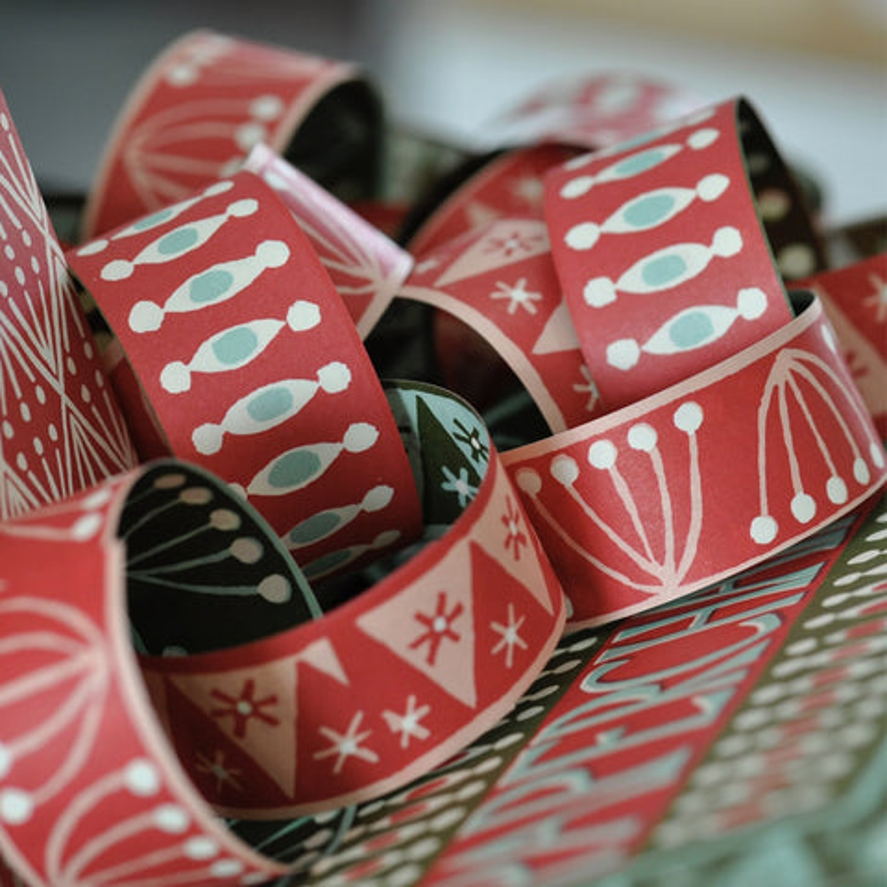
From the image, estimate how long the curled paper loop @ x=372, y=647 really is. 0.070 meters
Distance between the curled paper loop @ x=372, y=647 and the red paper with white print @ x=254, y=364 please 0.067 meters
Camera-to-red paper with white print @ x=254, y=364 range? 0.362 meters
